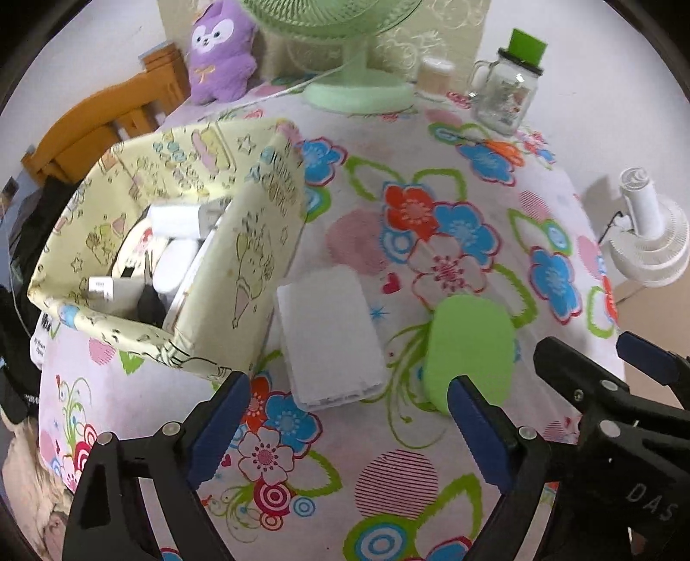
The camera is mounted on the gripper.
Would the white translucent plastic box located at (330, 341) be narrow enough to fit between fingers spread 41 millimetres apart? True or false?
Answer: false
Would moving the yellow printed fabric bin located at (173, 242) left or right bring it to the horizontal centre of the image?
Answer: right
Which way along the image's horizontal axis does the white translucent plastic box located at (330, 341) need to go to meet the yellow printed fabric bin located at (173, 242)? Reply with left or right.
Answer: left
For moving the yellow printed fabric bin located at (173, 242) to the flat green rounded case located at (470, 350), state the direction in the image: up or down.
Answer: down
